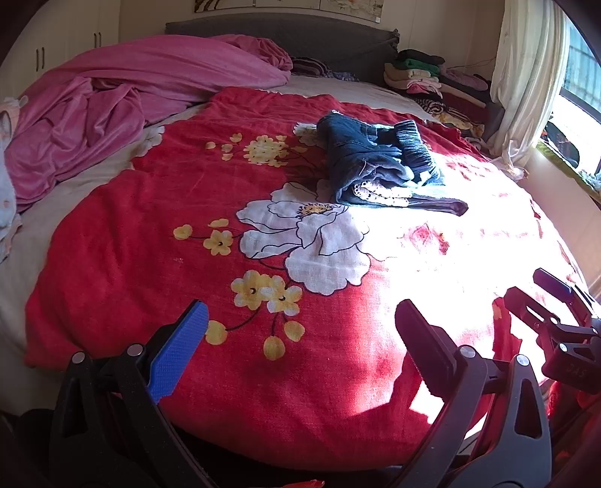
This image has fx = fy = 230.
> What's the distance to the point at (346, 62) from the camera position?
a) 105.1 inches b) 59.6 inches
b) 59.6 inches
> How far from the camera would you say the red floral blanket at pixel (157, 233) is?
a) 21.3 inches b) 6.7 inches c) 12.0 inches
b) 6.7 inches
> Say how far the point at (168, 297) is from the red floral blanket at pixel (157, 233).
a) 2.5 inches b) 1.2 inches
a) 2.5 inches
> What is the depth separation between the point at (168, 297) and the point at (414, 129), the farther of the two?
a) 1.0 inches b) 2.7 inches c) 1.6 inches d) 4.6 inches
d) 4.6 inches
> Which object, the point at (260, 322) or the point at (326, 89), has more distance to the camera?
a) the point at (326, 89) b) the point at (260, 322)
a) the point at (326, 89)
